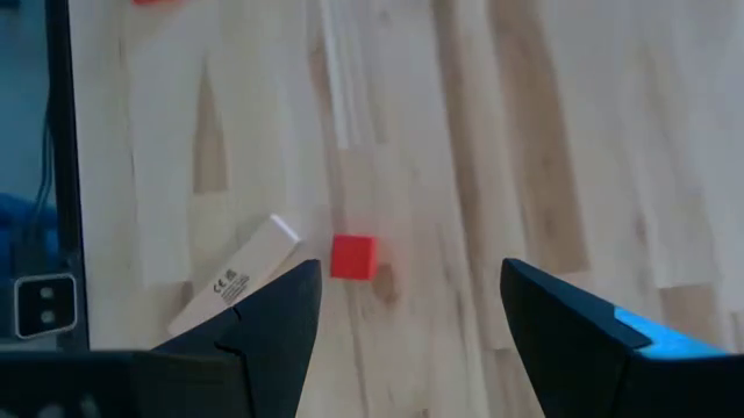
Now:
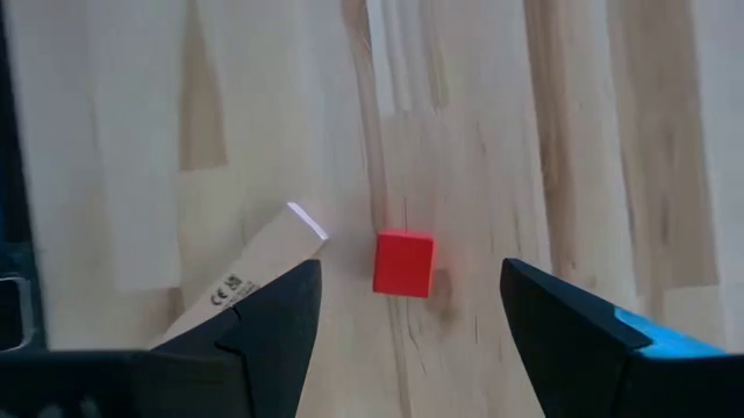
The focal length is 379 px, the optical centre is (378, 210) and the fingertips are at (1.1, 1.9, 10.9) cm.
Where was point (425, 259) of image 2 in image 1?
[367, 252]
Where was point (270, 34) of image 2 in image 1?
[260, 95]
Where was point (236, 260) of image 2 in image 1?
[233, 259]
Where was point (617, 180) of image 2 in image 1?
[513, 196]
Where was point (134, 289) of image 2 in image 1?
[155, 283]
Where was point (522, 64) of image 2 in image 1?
[440, 114]
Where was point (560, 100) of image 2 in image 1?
[469, 140]
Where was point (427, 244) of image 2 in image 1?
[367, 240]
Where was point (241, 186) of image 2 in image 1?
[237, 204]
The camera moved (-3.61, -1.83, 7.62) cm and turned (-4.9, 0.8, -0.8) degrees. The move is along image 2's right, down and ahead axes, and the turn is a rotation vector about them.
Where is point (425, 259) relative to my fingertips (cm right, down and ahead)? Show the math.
In image 1: (367, 252)
Lens distortion: small
Without the rotation = (367, 252) rotated by (4.9, -0.8, 0.8) degrees = (361, 219)
Shift in x = 361 − 425 = -64 px
Pixels from centre = 361 − 378 = -17 px
Depth = (focal length × move right − pixels from centre × move ahead) / shift = (379 × (-3.61) − (-17) × 7.62) / (-64) = (-1368.19 − (-129.54)) / (-64) = -1238.65 / (-64) = 19.4 cm
Right of the camera = (x − centre x) × depth / focal length = (425 − 378) × 19.4 / 379 = 2.4 cm
Down from the camera = (y − centre y) × depth / focal length = (259 − 210) × 19.4 / 379 = 2.5 cm
Offset = (right, down, depth) − fingertips = (2.4, 2.5, 19.4) − (1.1, 1.9, 10.9) = (1.3, 0.6, 8.5) cm
Is that point where the fingertips would close? no
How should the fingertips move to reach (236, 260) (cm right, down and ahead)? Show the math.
In image 1: (233, 259)
Lens distortion: small
Without the rotation = (233, 259) rotated by (4.9, -0.8, 0.8) degrees = (228, 224)
Shift in y = 224 − 260 = -36 px
Pixels from centre = 224 − 210 = 14 px
Depth = (focal length × move down − pixels from centre × move ahead) / shift = (379 × (-1.83) − 14 × 7.62) / (-36) = (-693.57 − 106.68) / (-36) = -800.25 / (-36) = 22.2 cm
Right of the camera = (x − centre x) × depth / focal length = (236 − 378) × 22.2 / 379 = -8.3 cm
Down from the camera = (y − centre y) × depth / focal length = (260 − 210) × 22.2 / 379 = 2.9 cm
Offset = (right, down, depth) − fingertips = (-8.3, 2.9, 22.2) − (1.1, 1.9, 10.9) = (-9.4, 1.0, 11.3) cm
Is that point where the fingertips would close? no
